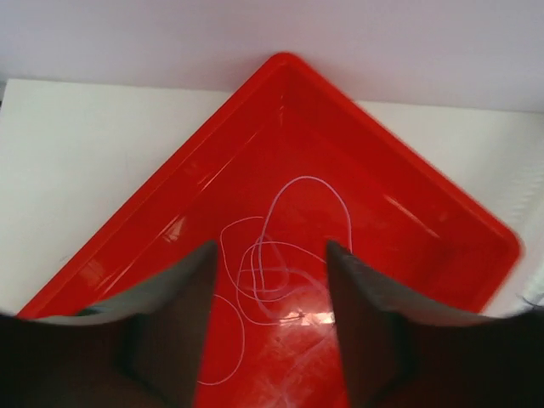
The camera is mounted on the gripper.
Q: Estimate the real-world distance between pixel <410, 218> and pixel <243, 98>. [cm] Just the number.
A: 21.7
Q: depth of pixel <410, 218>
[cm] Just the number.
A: 35.4
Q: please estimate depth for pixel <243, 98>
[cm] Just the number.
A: 31.5
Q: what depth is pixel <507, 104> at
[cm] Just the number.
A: 36.7
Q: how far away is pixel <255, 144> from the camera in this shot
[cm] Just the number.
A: 37.5
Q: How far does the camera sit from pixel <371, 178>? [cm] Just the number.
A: 36.1
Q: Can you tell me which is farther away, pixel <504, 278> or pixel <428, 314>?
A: pixel <504, 278>
